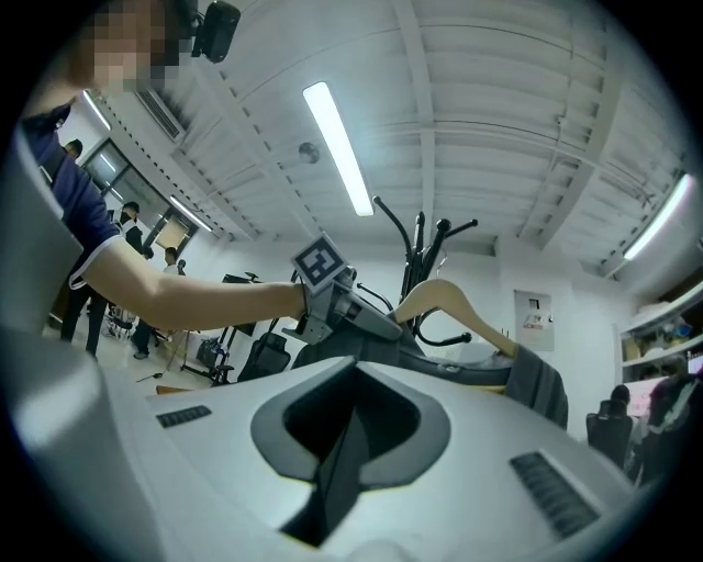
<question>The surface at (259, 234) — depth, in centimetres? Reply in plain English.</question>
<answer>The z-distance from the camera to the surface at (259, 234) is 330.1 centimetres.</answer>
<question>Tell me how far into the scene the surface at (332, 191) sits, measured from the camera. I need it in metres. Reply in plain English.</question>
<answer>In this image, the depth of the surface at (332, 191) is roughly 1.867 metres.</answer>
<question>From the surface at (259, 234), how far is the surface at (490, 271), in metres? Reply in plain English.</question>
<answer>Going straight from the surface at (259, 234) to the surface at (490, 271) covers 4.133 metres.</answer>
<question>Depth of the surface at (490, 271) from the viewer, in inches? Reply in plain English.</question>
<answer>The surface at (490, 271) sits 62.9 inches from the camera.</answer>
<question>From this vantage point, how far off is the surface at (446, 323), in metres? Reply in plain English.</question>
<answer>From the lens, the surface at (446, 323) is about 1.522 metres away.</answer>
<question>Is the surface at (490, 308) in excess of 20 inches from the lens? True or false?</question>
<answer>true</answer>
